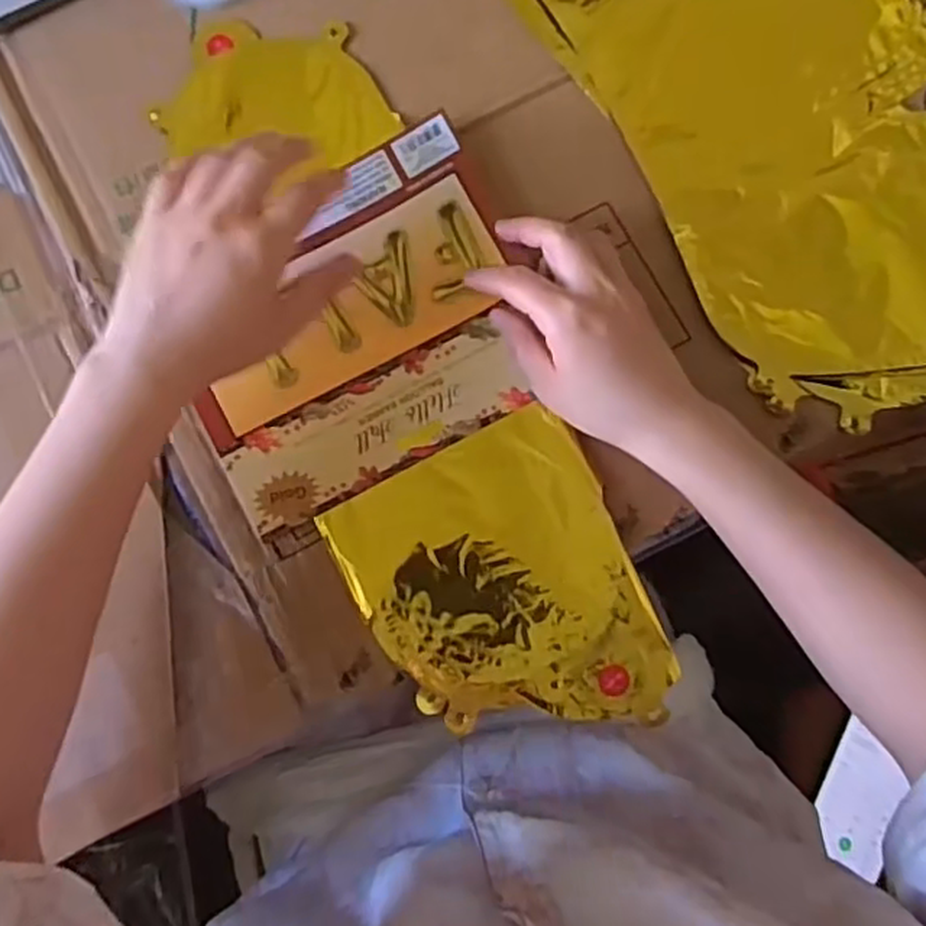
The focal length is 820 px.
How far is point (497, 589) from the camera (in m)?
0.410
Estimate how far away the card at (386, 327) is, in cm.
43.7
